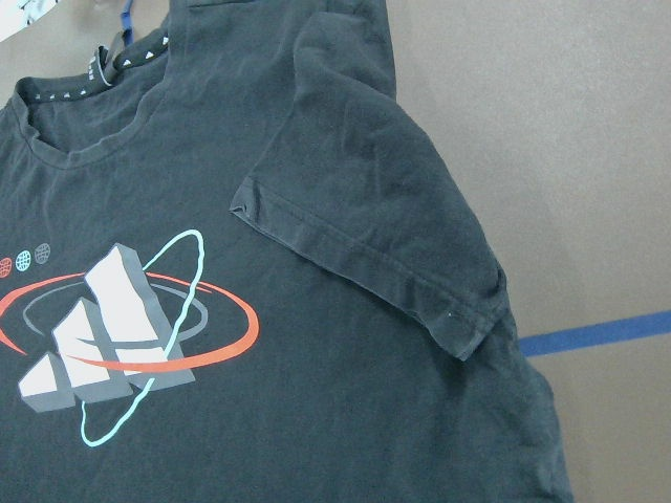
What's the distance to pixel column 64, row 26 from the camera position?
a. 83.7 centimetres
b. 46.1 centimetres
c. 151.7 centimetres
b. 46.1 centimetres
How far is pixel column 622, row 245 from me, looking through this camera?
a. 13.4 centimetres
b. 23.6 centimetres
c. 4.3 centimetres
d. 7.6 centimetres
b. 23.6 centimetres
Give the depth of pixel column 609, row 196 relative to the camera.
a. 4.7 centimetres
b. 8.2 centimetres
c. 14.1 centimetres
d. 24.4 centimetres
d. 24.4 centimetres
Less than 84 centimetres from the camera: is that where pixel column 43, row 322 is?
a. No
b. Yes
b. Yes
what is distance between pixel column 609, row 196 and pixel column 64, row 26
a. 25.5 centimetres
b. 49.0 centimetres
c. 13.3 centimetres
b. 49.0 centimetres
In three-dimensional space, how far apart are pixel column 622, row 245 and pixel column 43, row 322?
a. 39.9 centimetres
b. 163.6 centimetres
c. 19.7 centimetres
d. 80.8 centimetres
a. 39.9 centimetres
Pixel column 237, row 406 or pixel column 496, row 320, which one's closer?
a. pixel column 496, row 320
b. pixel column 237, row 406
a. pixel column 496, row 320
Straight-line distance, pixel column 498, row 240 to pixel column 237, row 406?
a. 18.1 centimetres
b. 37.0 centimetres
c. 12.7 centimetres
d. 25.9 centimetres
a. 18.1 centimetres
